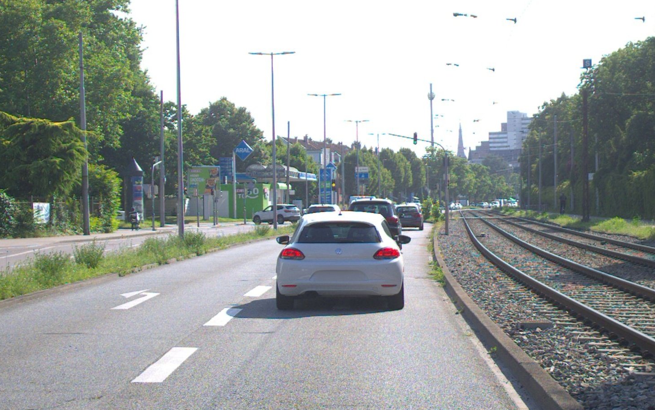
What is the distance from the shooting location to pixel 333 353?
15.9m

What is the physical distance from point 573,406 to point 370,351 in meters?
5.45

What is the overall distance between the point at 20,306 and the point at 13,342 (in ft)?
17.4

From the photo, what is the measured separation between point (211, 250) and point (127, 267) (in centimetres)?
1213

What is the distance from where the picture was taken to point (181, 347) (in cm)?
1671

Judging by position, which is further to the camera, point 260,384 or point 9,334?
point 9,334

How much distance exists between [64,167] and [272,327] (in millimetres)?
60977

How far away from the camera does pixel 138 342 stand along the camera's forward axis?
56.9 ft

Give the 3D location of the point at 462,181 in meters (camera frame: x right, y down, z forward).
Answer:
(5.96, -1.04, 68.36)

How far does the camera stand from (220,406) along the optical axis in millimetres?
12057

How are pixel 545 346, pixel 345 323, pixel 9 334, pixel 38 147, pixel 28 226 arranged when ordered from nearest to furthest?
pixel 545 346 → pixel 9 334 → pixel 345 323 → pixel 28 226 → pixel 38 147

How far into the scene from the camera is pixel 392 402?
1205 cm

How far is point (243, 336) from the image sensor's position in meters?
18.1

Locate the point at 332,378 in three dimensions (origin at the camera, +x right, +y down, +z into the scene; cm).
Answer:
(4, 151, 1365)

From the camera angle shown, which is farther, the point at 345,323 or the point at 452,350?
the point at 345,323

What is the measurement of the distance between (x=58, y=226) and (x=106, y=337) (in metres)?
60.8

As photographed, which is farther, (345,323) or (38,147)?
(38,147)

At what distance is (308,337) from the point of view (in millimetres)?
17707

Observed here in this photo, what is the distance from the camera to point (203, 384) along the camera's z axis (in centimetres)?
1330

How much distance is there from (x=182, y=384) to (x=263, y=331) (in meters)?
5.49

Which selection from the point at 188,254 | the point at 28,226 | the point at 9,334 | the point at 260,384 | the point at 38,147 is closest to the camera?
the point at 260,384

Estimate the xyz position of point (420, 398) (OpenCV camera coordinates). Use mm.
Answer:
(736, 1523, 12252)

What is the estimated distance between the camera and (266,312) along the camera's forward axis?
2216 centimetres
